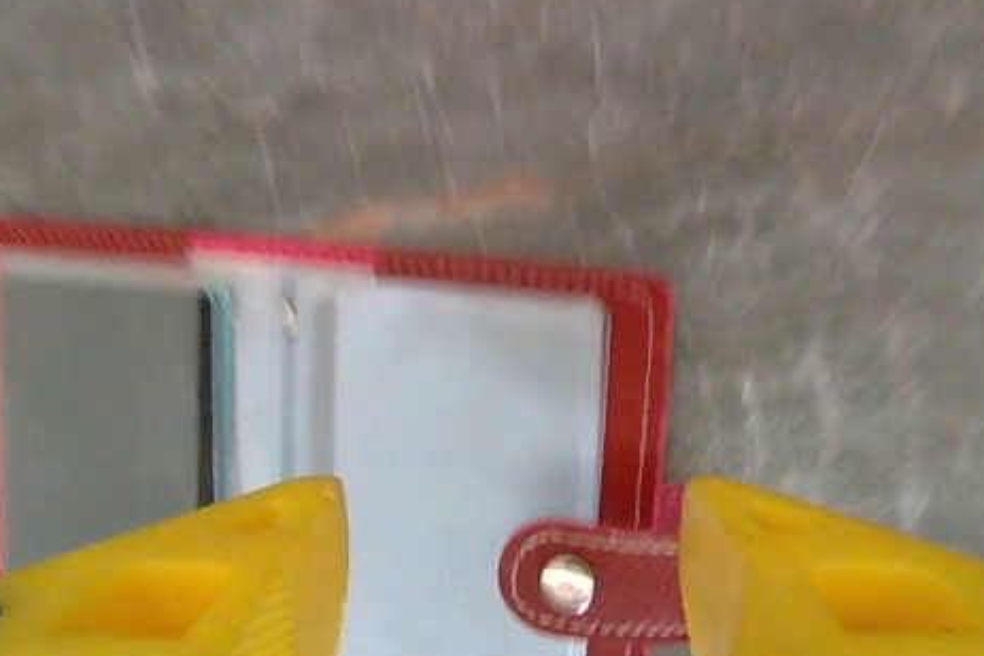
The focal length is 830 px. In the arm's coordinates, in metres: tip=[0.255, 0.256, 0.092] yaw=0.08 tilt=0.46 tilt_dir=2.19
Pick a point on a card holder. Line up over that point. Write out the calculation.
Card holder: pixel (147, 372)
Where the gripper would land: (598, 374)
Offset right in the image ≈ -0.099 m
Offset up in the image ≈ -0.006 m
Image right, in the arm's axes = (cos(yaw), sin(yaw)) = (cos(0.08), sin(0.08)) = (0.997, 0.080)
Image up, in the arm's axes = (-sin(yaw), cos(yaw)) = (-0.080, 0.997)
Move = offset right × image right + offset up × image up = -0.099 × (0.997, 0.080) + (-0.006) × (-0.080, 0.997) = (-0.098, -0.014) m
New position = tip + move = (0.255, 0.256) + (-0.098, -0.014) = (0.157, 0.242) m
Distance to move = √((-0.098)² + (-0.014)²) = 0.099 m
Lined up already (within 0.02 m)? 0.099 ≥ 0.02, so no
